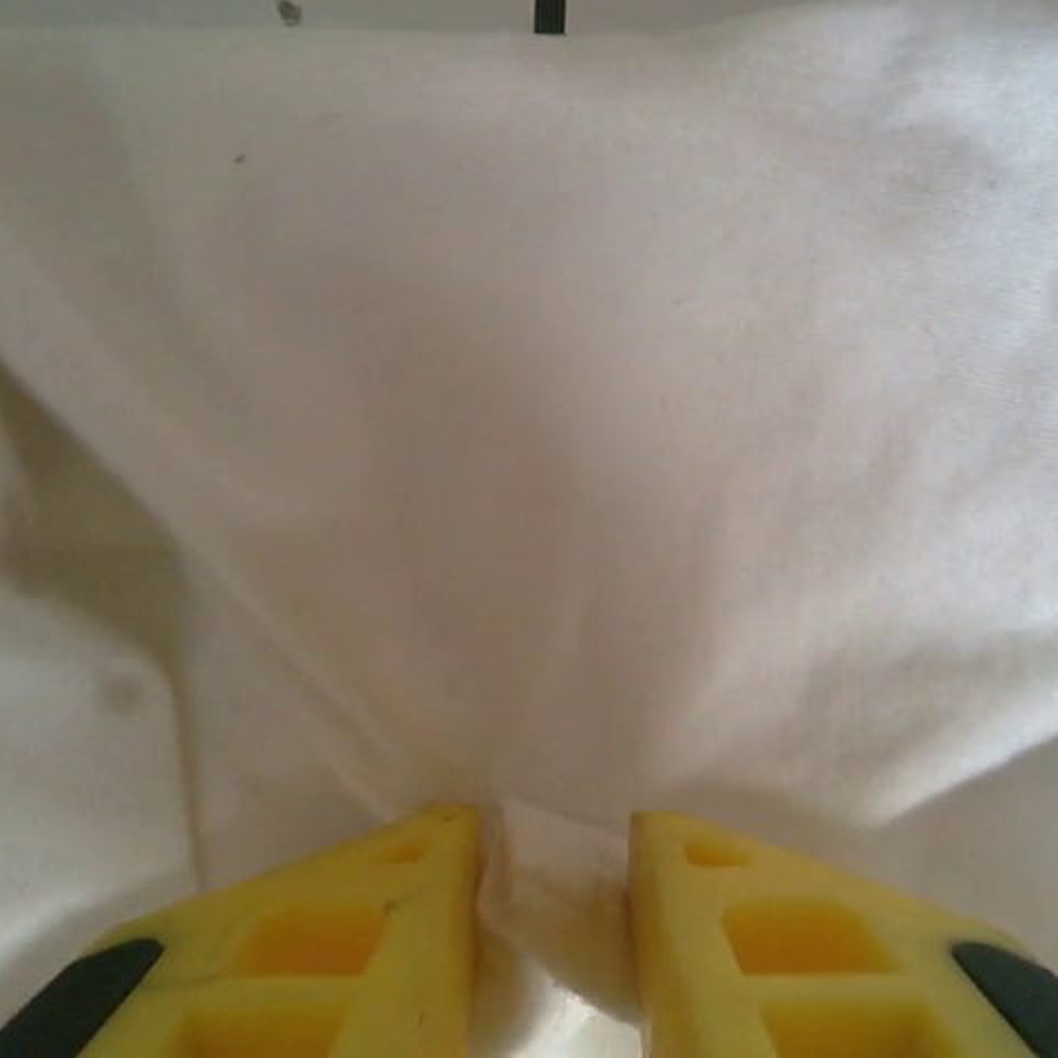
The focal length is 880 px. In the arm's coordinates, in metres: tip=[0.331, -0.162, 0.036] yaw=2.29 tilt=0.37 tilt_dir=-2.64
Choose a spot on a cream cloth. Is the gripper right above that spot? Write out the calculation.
Cream cloth: at (612, 440)
Spot straight below the gripper: (554, 851)
Offset right in the image ≈ 0.010 m
Offset up in the image ≈ 0.043 m
Image right, in the arm's axes = (cos(yaw), sin(yaw)) = (cos(2.29), sin(2.29)) = (-0.659, 0.752)
Image up, in the arm's axes = (-sin(yaw), cos(yaw)) = (-0.752, -0.659)
Move = offset right * image right + offset up * image up = 0.010 * (-0.659, 0.752) + 0.043 * (-0.752, -0.659) = (-0.039, -0.021) m
Target = tip + move = (0.331, -0.162) + (-0.039, -0.021) = (0.292, -0.183) m
Length of the move = sqrt((-0.039)^2 + (-0.021)^2) = 0.044 m
Lined up (within 0.02 m)? 0.044 >= 0.02, so no
